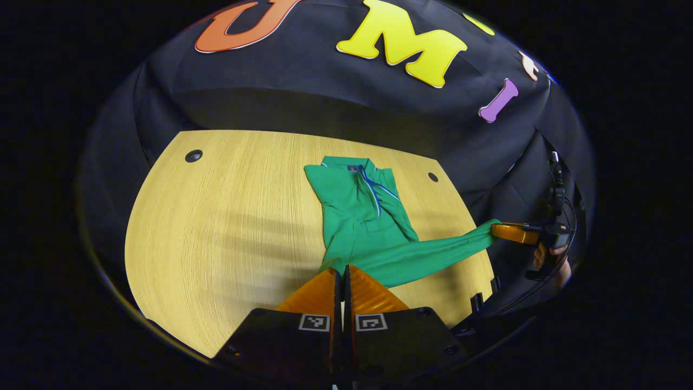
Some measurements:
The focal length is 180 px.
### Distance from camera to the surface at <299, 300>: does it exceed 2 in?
Yes.

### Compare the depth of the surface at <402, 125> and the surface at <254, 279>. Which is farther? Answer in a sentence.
Looking at the surface at <402, 125> and the surface at <254, 279>, the one further back is the surface at <402, 125>.

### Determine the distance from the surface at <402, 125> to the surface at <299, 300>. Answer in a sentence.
The straight-line distance between the surface at <402, 125> and the surface at <299, 300> is 22.9 in.

